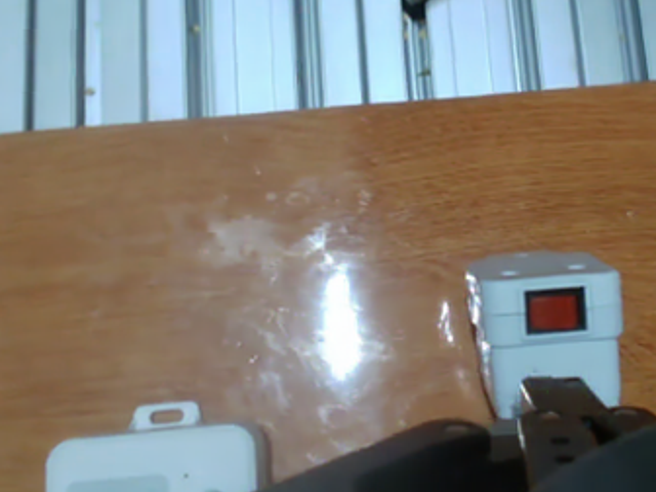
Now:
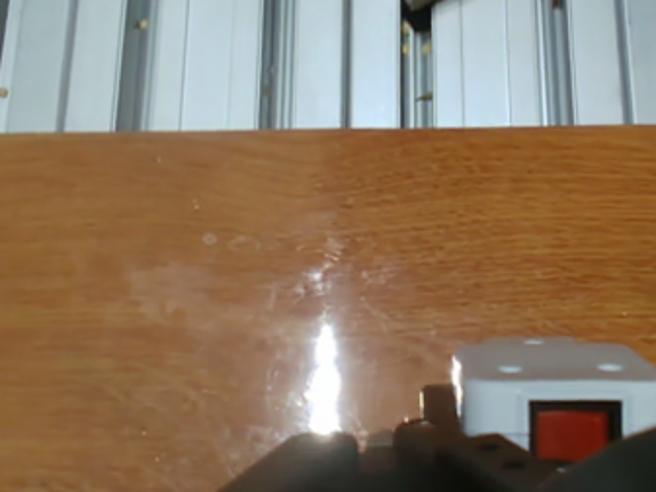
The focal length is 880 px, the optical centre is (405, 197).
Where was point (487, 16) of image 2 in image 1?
[469, 5]
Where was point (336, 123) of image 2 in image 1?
[358, 100]
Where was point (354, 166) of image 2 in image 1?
[375, 133]
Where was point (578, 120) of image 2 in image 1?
[544, 84]
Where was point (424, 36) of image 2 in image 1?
[420, 23]
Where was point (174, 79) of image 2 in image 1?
[229, 73]
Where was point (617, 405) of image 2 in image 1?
[582, 289]
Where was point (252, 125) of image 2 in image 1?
[294, 106]
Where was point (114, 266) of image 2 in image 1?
[200, 222]
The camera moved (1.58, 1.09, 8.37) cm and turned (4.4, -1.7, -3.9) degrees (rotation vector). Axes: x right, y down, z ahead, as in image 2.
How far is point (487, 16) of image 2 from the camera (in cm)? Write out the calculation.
In image 1: (469, 5)
Lens distortion: small
Corrected for the turn = (469, 5) rotated by (-4.4, 1.7, 3.9) degrees = (505, 80)
Disparity in y = 80 - 16 = 64 px
Pixels from centre = 80 - 197 = -117 px
Depth = (focal length * move down - pixels from centre * move ahead) / disparity = (880 * 1.09 - (-117) * 8.37) / 64 = (959.2 - (-979.29)) / 64 = 1938.49 / 64 = 30.3 cm
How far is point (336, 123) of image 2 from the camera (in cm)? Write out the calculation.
In image 1: (358, 100)
Lens distortion: small
Corrected for the turn = (358, 100) rotated by (-4.4, 1.7, 3.9) degrees = (389, 166)
Disparity in x = 389 - 336 = 53 px
Pixels from centre = 389 - 405 = -16 px
Depth = (focal length * move right - pixels from centre * move ahead) / disparity = (880 * 1.58 - (-16) * 8.37) / 53 = (1390.4 - (-133.92)) / 53 = 1524.32 / 53 = 28.8 cm
